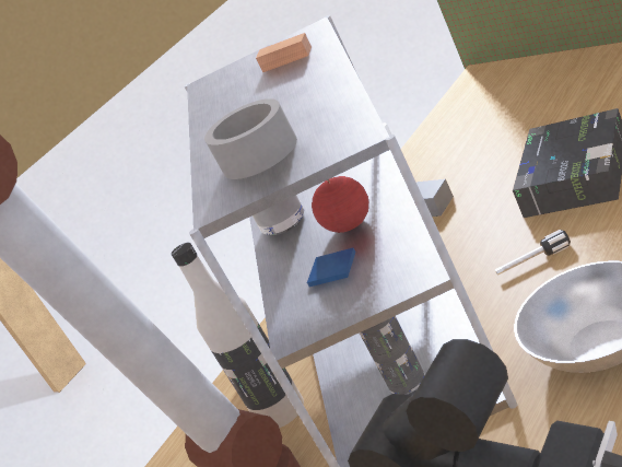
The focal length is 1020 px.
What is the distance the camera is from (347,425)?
137.7cm

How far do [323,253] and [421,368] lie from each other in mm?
205

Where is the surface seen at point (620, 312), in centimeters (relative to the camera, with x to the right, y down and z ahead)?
(40.6, 10.3, 133.0)

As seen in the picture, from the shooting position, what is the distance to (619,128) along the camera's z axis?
165.4 cm

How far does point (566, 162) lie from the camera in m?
1.604

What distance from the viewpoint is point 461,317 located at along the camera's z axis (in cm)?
146.2

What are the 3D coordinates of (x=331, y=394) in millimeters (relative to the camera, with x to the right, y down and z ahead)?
(30, 228, 1449)

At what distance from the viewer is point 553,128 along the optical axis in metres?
1.713

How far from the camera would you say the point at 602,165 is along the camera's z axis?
1.549 meters

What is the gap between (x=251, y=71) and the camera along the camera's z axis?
1493 millimetres

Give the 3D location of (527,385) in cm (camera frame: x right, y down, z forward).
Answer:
(27.8, 19.5, 130.5)

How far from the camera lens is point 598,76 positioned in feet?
6.309

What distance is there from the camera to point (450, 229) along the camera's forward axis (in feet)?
5.585
